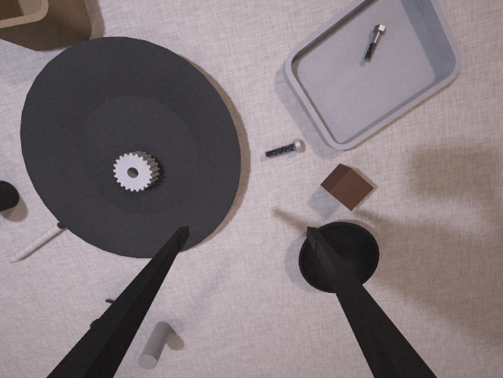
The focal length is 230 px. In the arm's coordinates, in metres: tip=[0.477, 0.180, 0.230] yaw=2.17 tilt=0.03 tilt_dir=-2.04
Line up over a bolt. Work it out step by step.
Bolt: pixel (285, 148)
Going straight down, the gripper lands at: (251, 183)
Gap right in the picture ≈ 0.039 m
Gap up in the picture ≈ 0.043 m
Picture right, in the arm's axes = (cos(yaw), sin(yaw)) = (cos(2.17), sin(2.17)) = (-0.564, 0.826)
Picture up, in the arm's axes = (-sin(yaw), cos(yaw)) = (-0.826, -0.564)
Move = gap right × picture right + gap up × picture up = 0.039 × (-0.564, 0.826) + 0.043 × (-0.826, -0.564) = (-0.058, 0.008) m
Target = tip + move = (0.477, 0.180) + (-0.058, 0.008) = (0.419, 0.188) m
Distance to move = √((-0.058)² + 0.008²) = 0.059 m
Already lined up (within 0.02 m)? 0.059 ≥ 0.02, so no
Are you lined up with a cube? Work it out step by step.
Cube: pixel (346, 186)
Going straight down, the gripper lands at: (251, 183)
Gap right in the picture ≈ 0.102 m
Gap up in the picture ≈ 0.006 m
Picture right, in the arm's axes = (cos(yaw), sin(yaw)) = (cos(2.17), sin(2.17)) = (-0.564, 0.826)
Picture up, in the arm's axes = (-sin(yaw), cos(yaw)) = (-0.826, -0.564)
Move = gap right × picture right + gap up × picture up = 0.102 × (-0.564, 0.826) + 0.006 × (-0.826, -0.564) = (-0.062, 0.081) m
Target = tip + move = (0.477, 0.180) + (-0.062, 0.081) = (0.415, 0.261) m
Distance to move = √((-0.062)² + 0.081²) = 0.102 m
Lined up (within 0.02 m)? 0.102 ≥ 0.02, so no
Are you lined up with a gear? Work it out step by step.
Gear: pixel (130, 173)
Going straight down, the gripper lands at: (251, 183)
Gap right in the picture ≈ -0.135 m
Gap up in the picture ≈ 0.015 m
Picture right, in the arm's axes = (cos(yaw), sin(yaw)) = (cos(2.17), sin(2.17)) = (-0.564, 0.826)
Picture up, in the arm's axes = (-sin(yaw), cos(yaw)) = (-0.826, -0.564)
Move = gap right × picture right + gap up × picture up = -0.135 × (-0.564, 0.826) + 0.015 × (-0.826, -0.564) = (0.064, -0.120) m
Target = tip + move = (0.477, 0.180) + (0.064, -0.120) = (0.541, 0.060) m
Distance to move = √(0.064² + (-0.120)²) = 0.136 m
Lined up (within 0.02 m)? 0.136 ≥ 0.02, so no
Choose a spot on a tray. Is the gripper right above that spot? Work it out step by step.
Tray: pixel (376, 83)
Going straight down, the gripper lands at: (251, 183)
Gap right in the picture ≈ 0.133 m
Gap up in the picture ≈ 0.110 m
Picture right, in the arm's axes = (cos(yaw), sin(yaw)) = (cos(2.17), sin(2.17)) = (-0.564, 0.826)
Picture up, in the arm's axes = (-sin(yaw), cos(yaw)) = (-0.826, -0.564)
Move = gap right × picture right + gap up × picture up = 0.133 × (-0.564, 0.826) + 0.110 × (-0.826, -0.564) = (-0.166, 0.048) m
Target = tip + move = (0.477, 0.180) + (-0.166, 0.048) = (0.311, 0.228) m
Distance to move = √((-0.166)² + 0.048²) = 0.173 m
Lined up (within 0.02 m)? 0.173 ≥ 0.02, so no
